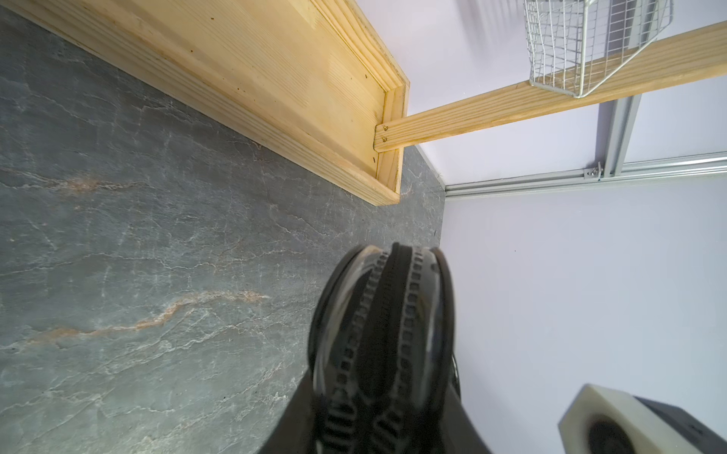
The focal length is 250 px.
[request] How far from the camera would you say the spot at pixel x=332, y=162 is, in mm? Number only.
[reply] 328
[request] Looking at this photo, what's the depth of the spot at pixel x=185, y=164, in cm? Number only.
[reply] 24.0
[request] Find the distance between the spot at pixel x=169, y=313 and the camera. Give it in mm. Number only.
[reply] 228
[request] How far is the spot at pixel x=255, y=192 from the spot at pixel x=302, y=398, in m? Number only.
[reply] 0.268
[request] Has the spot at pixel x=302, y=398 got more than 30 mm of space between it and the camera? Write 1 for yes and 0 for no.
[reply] 1
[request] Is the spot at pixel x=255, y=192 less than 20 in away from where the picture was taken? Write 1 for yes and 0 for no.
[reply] 1
